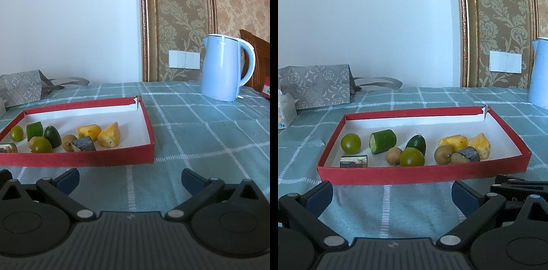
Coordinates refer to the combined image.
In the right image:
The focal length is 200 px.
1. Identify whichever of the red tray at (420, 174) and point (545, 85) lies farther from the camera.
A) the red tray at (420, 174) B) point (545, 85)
B) point (545, 85)
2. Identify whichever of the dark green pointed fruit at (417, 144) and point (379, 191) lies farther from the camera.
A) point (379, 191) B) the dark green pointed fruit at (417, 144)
B) the dark green pointed fruit at (417, 144)
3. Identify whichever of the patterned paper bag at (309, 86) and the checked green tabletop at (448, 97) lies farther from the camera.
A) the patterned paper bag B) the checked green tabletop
B) the checked green tabletop
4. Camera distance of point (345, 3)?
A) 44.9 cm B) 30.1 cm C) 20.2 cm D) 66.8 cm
D) 66.8 cm
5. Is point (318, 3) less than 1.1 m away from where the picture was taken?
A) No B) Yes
B) Yes
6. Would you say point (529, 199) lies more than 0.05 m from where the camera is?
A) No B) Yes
B) Yes
